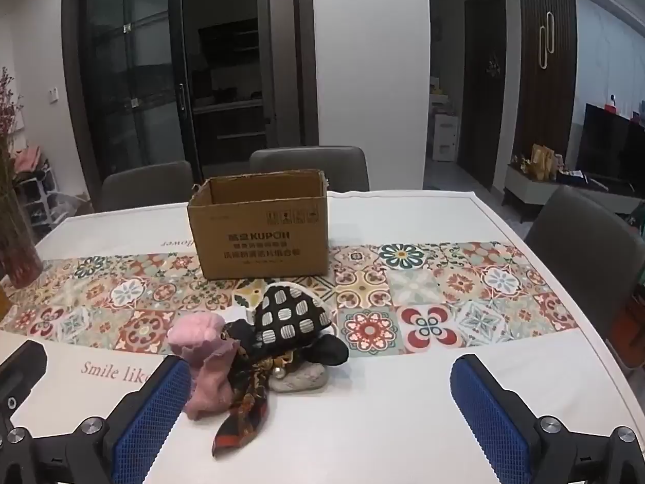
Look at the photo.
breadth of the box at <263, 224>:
23 centimetres
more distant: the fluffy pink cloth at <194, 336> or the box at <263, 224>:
the box
